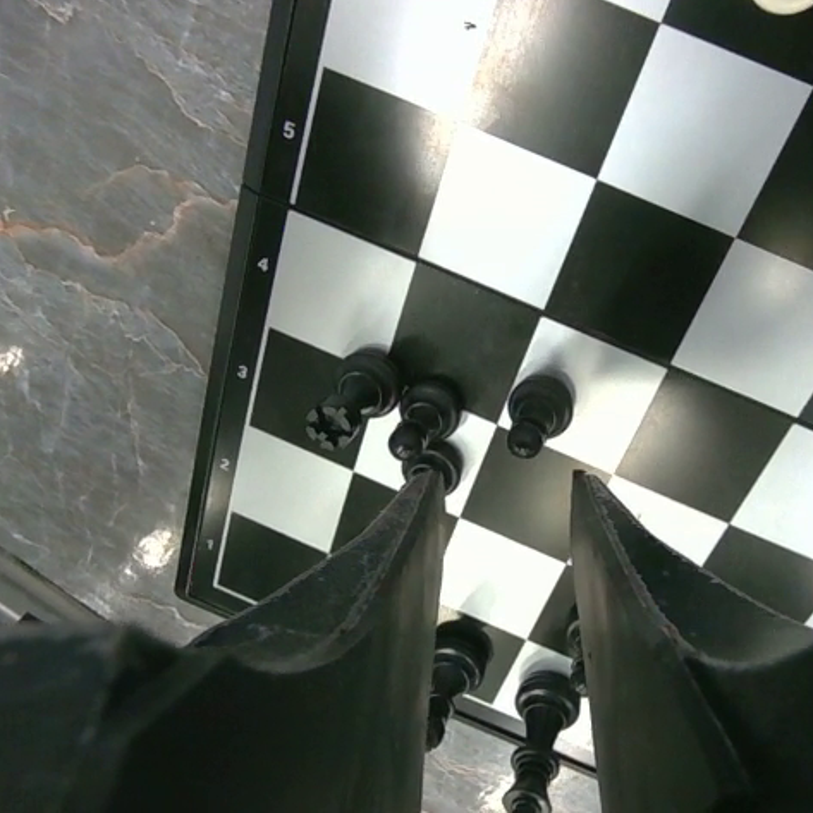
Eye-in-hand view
### Is the black pawn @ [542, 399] wider than a width of 1 inch?
nope

### Does the black pawn have to move left or right to be centred horizontally in the picture?
left

